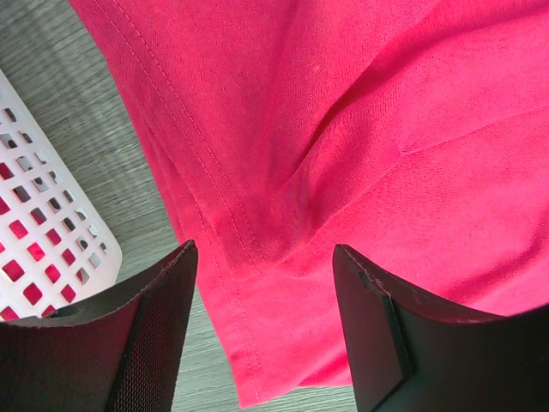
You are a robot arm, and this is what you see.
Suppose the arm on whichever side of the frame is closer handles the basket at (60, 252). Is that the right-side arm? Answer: No.
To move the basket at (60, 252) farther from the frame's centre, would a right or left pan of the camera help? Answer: Right.
